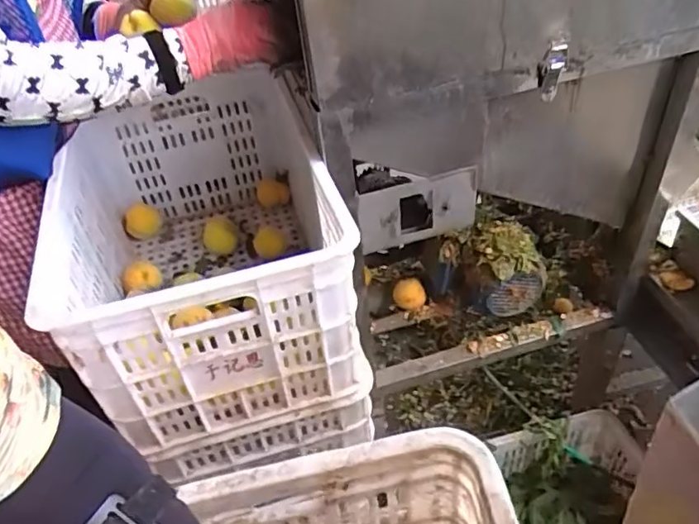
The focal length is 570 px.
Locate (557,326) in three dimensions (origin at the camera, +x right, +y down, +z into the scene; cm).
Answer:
(44.6, 13.7, 122.7)

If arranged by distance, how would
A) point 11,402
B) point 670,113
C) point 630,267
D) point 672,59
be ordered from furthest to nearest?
point 630,267, point 670,113, point 672,59, point 11,402

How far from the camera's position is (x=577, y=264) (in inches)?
50.94

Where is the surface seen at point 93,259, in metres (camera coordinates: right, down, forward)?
(-0.374, -0.004, 0.839)

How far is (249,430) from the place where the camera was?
0.812 meters

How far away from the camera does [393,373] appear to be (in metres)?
1.180

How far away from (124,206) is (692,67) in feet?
3.230

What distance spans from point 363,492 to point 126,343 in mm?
322

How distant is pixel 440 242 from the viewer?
1.196 m

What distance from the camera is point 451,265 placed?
122.0 centimetres

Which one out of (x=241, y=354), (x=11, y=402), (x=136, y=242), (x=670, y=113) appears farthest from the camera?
(x=136, y=242)

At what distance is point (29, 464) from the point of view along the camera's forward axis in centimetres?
29.5

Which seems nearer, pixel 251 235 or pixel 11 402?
pixel 11 402

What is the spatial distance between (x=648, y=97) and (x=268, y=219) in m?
0.698

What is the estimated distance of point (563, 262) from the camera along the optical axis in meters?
1.306

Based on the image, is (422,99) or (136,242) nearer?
(422,99)

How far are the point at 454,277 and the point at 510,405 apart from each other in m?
0.558

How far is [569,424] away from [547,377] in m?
0.375

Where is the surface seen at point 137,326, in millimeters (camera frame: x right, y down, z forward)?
(-228, 69, 616)

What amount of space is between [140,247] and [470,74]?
2.217 feet

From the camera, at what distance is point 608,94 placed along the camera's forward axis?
2.872 ft

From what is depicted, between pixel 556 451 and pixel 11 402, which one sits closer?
pixel 11 402

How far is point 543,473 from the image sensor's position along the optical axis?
1.321 metres
